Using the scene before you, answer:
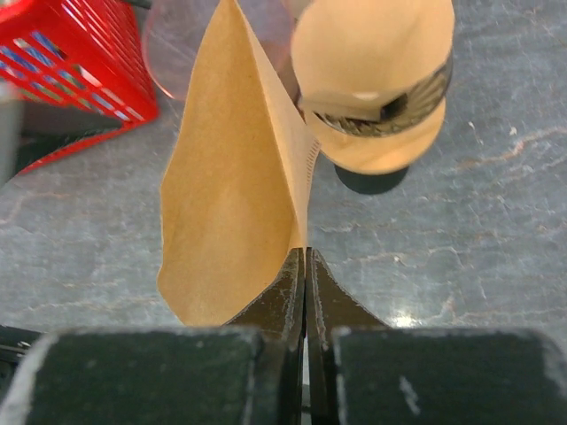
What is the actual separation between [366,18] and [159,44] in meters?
0.388

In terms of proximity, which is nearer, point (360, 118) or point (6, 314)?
point (360, 118)

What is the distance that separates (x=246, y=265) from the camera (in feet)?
0.481

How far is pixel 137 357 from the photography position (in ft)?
0.109

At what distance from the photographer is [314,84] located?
0.242m

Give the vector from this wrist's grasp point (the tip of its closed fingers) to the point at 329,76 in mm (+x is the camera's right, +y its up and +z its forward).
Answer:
(25, 116, 125)

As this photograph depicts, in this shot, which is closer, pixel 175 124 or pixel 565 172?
pixel 565 172

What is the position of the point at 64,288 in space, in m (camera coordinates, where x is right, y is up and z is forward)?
(-0.284, -0.099, 0.514)

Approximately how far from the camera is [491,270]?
40.4cm

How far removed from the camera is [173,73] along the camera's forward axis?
1.791ft

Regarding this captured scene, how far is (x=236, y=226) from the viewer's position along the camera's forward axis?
0.140 meters

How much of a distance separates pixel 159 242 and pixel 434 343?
1.626ft

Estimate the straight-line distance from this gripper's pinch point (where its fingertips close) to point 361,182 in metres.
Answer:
0.303

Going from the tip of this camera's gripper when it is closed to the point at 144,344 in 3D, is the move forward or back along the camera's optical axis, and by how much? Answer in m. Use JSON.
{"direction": "back", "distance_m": 0.115}

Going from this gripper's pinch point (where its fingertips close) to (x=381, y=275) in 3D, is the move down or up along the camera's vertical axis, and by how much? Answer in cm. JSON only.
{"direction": "down", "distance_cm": 5.4}

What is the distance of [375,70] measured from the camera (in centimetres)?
30.5

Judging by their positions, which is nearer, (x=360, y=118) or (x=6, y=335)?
(x=360, y=118)

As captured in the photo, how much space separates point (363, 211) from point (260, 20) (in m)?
0.307

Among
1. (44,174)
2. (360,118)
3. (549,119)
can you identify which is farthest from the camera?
(44,174)

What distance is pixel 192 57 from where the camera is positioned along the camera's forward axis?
545 mm

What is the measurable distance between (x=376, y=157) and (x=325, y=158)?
0.162 metres

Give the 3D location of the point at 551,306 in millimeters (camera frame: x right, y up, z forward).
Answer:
(285, -100, 383)

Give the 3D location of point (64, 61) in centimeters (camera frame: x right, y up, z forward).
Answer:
(-20.5, 14.2, 37.2)

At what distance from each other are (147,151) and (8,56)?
0.654ft

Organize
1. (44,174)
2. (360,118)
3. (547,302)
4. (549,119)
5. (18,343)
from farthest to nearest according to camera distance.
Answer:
(44,174)
(18,343)
(549,119)
(547,302)
(360,118)

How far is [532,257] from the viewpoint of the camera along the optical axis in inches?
15.63

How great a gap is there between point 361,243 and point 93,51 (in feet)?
1.117
